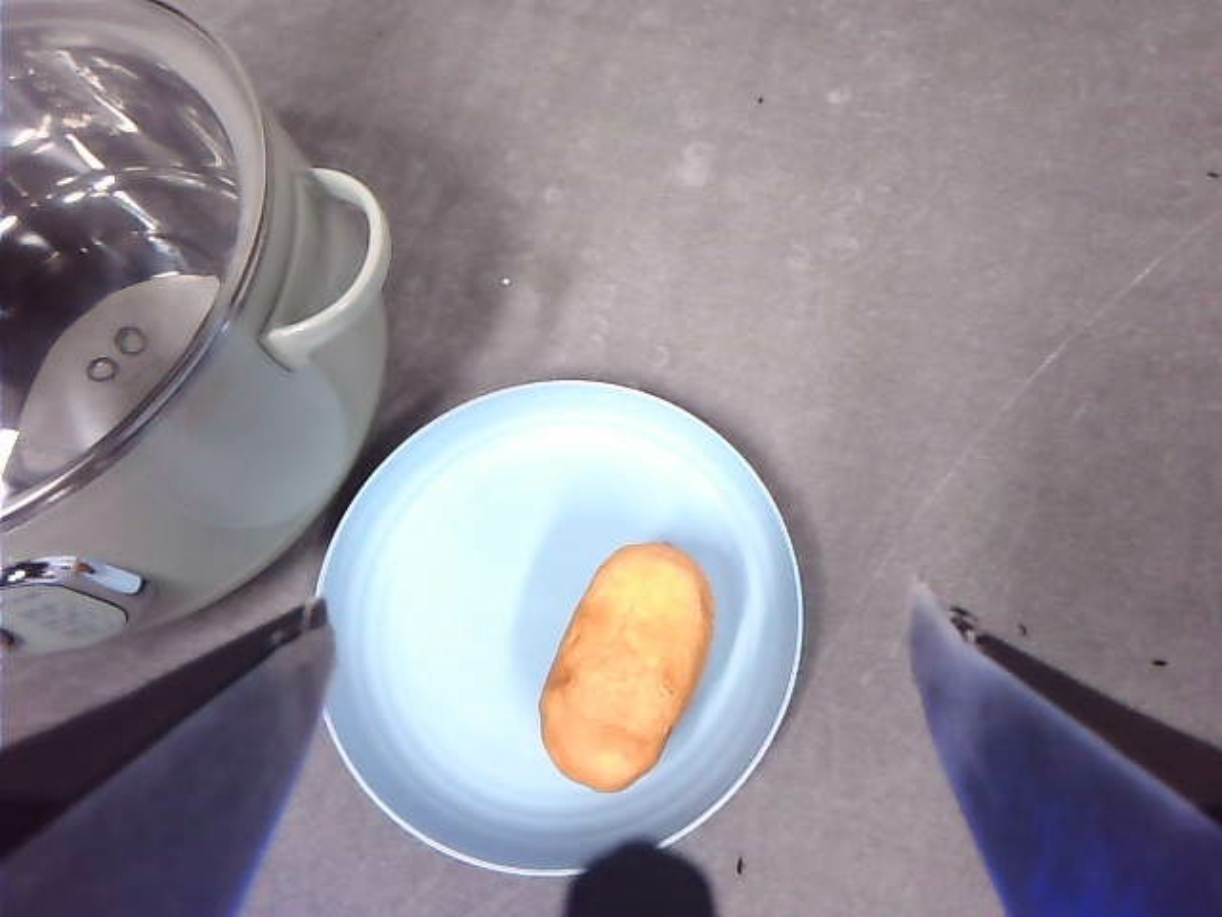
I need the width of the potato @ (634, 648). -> Approx. 5.2 centimetres
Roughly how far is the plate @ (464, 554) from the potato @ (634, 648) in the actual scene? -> Approx. 10.7 centimetres
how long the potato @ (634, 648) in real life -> Approx. 9.0 centimetres
